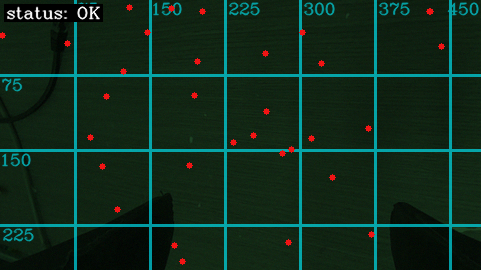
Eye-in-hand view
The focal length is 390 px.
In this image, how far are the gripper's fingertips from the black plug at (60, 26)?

365 millimetres.

